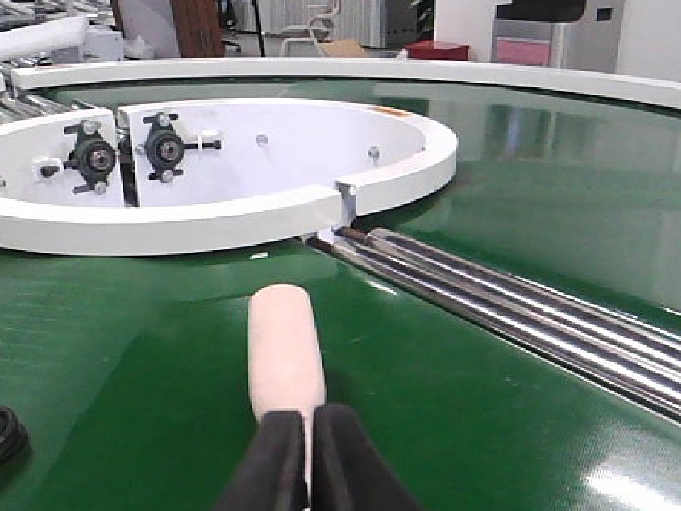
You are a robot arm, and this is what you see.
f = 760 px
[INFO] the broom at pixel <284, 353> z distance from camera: 397 mm
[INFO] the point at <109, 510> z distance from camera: 370 mm
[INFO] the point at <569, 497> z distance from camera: 381 mm
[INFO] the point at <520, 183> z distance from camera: 909 mm
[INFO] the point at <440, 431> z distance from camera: 434 mm
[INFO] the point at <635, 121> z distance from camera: 1223 mm
